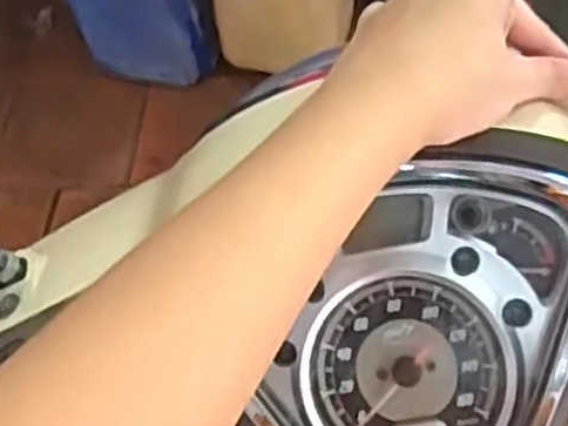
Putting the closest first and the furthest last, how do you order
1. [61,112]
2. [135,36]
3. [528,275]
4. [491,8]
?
[491,8]
[528,275]
[135,36]
[61,112]

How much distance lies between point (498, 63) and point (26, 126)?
1.636 m

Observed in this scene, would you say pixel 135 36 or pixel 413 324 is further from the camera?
pixel 135 36

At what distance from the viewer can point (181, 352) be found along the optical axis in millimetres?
239

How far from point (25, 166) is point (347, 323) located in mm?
1551

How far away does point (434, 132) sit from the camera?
33.7 centimetres

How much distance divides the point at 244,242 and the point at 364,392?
16.9 centimetres

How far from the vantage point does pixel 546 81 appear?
0.385 metres

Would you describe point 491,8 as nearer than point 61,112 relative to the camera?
Yes

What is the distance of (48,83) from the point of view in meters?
1.862

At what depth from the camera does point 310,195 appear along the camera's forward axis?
28.2 cm

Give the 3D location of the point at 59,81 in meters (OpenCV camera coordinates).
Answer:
(-0.491, -0.289, 1.852)

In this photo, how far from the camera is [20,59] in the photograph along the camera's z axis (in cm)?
189.5

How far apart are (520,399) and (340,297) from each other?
0.091 m

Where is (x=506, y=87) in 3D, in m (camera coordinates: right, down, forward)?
(0.097, -0.055, 0.363)

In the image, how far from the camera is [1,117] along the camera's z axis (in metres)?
1.882

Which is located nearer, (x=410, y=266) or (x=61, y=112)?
(x=410, y=266)

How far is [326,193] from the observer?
0.937ft

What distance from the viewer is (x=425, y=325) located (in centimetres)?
40.4

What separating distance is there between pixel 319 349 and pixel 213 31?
140.5cm

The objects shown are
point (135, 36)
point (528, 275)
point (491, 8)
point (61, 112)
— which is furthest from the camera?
point (61, 112)

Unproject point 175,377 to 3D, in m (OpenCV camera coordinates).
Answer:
(-0.029, 0.043, 0.236)

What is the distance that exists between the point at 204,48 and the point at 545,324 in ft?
4.740
